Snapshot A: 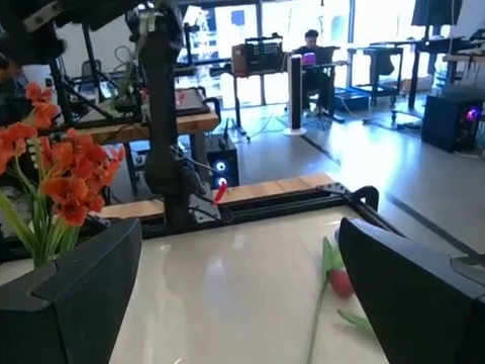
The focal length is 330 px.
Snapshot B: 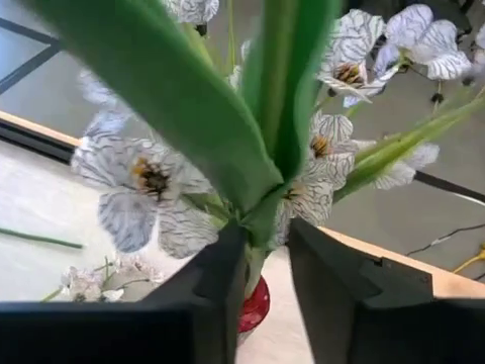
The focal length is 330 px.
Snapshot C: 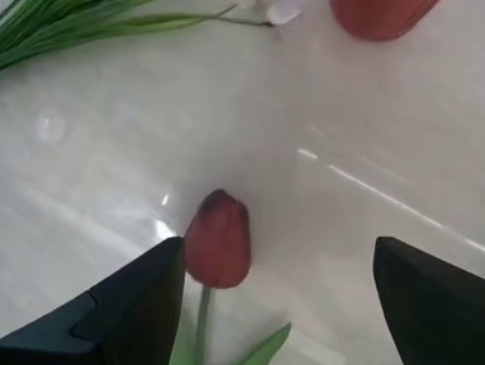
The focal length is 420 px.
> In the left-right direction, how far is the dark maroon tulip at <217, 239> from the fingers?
left: 1.1 inches
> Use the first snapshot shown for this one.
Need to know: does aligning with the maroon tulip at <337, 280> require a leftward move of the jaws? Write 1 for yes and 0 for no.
0
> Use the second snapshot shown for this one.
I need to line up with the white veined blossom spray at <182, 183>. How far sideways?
left: 1.2 inches
